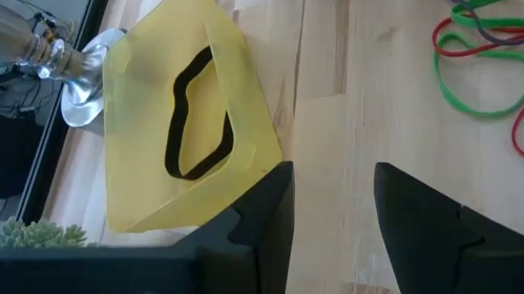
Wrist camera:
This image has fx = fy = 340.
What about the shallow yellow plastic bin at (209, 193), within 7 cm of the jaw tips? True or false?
False.
